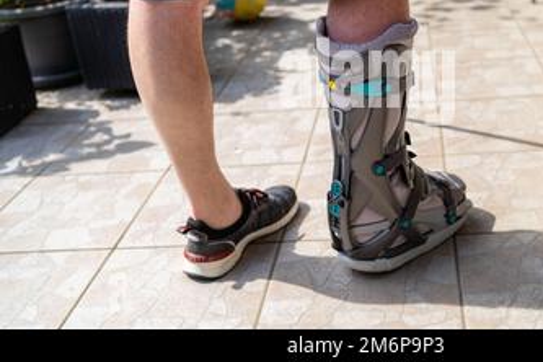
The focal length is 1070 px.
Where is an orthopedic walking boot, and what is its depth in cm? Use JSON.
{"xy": [382, 158], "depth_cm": 174.8}
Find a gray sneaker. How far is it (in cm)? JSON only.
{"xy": [233, 243], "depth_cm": 185.0}
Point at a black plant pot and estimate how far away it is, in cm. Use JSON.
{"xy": [101, 44], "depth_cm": 278.0}
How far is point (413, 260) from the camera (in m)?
1.828
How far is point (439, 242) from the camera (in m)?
1.853
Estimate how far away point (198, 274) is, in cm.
182.6
